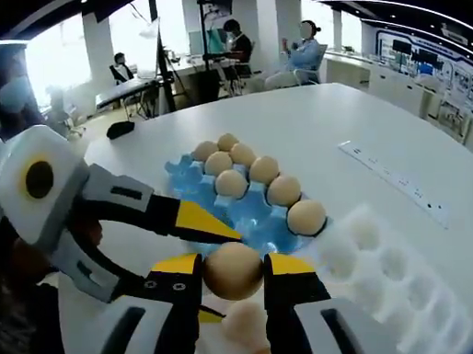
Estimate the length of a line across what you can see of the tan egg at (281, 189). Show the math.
Real size ~ 3.8 cm
Endpoints: (269, 188), (300, 193)
Size in the image = sqrt((300 - 269)**2 + (193 - 188)**2) = 31 px
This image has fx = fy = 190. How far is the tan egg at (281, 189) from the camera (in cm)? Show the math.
Depth = focal length * real size / size in the image = 190 * 3.8 / 31 = 23.3 cm
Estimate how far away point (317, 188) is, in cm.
28.4
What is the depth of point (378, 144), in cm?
36.9
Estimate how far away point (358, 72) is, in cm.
245.4
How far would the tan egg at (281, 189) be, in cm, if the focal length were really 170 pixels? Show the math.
Depth = focal length * real size / size in the image = 170 * 3.8 / 31 = 20.8 cm
